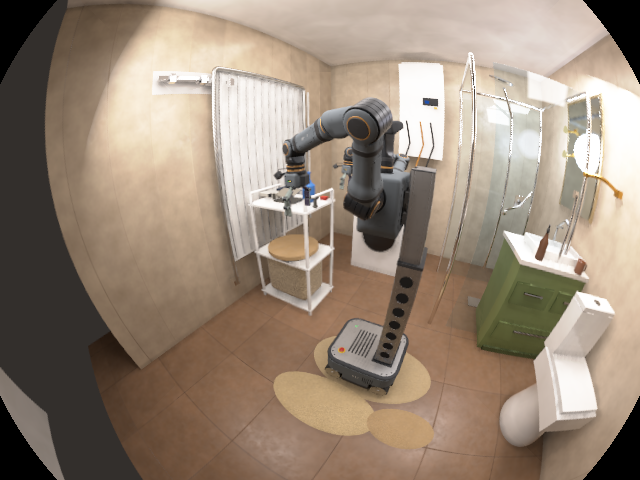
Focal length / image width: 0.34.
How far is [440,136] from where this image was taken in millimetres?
1923

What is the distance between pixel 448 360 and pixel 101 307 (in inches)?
97.56

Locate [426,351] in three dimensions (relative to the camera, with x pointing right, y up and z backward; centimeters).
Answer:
(82.5, -86.4, -136.5)

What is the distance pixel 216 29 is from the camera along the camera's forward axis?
3.158ft

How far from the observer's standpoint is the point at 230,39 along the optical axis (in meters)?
1.11

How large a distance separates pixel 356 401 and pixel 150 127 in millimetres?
2164

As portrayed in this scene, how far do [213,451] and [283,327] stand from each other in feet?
3.75

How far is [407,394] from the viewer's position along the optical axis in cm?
106.1

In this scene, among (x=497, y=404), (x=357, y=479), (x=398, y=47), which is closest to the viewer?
(x=357, y=479)

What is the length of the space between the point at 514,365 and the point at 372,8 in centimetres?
308.1

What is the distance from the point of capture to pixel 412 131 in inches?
81.39

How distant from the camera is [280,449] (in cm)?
76.8

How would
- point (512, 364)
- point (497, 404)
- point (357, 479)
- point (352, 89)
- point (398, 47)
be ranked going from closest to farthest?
point (357, 479)
point (497, 404)
point (512, 364)
point (398, 47)
point (352, 89)

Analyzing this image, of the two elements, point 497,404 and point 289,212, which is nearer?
point 289,212

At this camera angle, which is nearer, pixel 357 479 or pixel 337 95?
pixel 357 479

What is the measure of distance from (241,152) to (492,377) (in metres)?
2.65

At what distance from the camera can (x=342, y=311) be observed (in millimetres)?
1850

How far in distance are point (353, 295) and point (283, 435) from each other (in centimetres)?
143.1

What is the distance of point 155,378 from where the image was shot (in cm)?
103.6

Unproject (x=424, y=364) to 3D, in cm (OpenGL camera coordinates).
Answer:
(76.7, -91.4, -126.1)

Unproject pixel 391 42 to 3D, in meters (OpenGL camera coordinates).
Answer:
(0.759, 2.095, -1.497)

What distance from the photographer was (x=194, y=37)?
0.86m

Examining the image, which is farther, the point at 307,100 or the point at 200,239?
the point at 307,100
